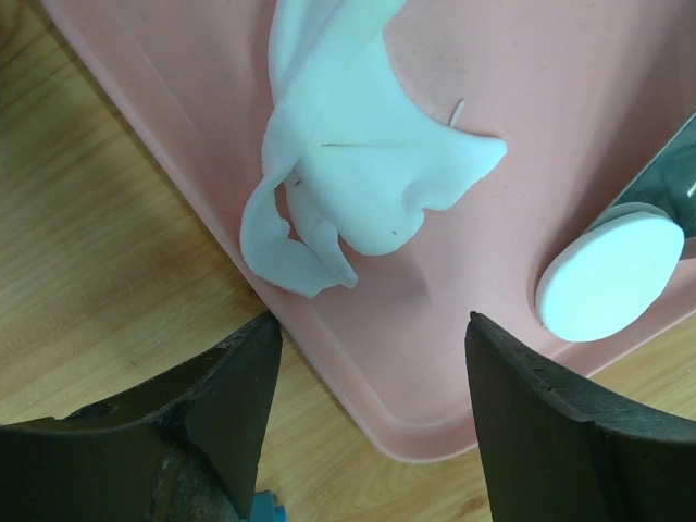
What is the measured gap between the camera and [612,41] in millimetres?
137

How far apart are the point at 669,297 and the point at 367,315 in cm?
14.1

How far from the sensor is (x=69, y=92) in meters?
0.110

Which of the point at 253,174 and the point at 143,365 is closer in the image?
the point at 253,174

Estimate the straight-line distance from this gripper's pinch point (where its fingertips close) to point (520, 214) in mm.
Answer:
63

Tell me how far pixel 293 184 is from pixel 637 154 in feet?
0.402

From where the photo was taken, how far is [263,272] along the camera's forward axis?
127 millimetres

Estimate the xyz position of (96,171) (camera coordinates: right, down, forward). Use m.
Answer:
(-0.062, -0.022, 0.119)

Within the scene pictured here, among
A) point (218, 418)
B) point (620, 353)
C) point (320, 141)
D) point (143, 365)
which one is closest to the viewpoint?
point (218, 418)

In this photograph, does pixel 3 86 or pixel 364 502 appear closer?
pixel 3 86

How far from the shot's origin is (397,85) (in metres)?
0.122

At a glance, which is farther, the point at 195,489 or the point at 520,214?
the point at 520,214

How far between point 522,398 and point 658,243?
113 millimetres

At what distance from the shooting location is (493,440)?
0.111 m

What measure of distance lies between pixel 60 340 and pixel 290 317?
6.5 cm

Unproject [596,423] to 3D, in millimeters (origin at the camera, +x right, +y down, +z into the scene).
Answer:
(36, 24, 66)

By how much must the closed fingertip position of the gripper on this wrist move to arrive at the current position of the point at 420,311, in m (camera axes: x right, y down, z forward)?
(0.018, -0.001, 0.017)

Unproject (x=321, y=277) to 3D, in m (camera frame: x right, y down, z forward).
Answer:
(-0.007, 0.005, 0.138)

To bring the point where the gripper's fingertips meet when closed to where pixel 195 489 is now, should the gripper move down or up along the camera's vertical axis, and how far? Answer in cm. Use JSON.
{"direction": "down", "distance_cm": 1.9}

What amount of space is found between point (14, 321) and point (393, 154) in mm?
112

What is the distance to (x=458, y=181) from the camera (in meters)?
0.139

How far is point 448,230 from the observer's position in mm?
153

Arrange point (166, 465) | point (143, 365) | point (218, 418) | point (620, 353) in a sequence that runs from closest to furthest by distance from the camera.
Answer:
point (166, 465) < point (218, 418) < point (143, 365) < point (620, 353)

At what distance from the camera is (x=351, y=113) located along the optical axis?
0.120 meters

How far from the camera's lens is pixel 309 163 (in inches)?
4.75

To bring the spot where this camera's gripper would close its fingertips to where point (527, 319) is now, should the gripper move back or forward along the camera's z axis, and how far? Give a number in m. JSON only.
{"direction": "forward", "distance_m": 0.034}

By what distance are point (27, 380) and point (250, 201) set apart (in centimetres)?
8.8
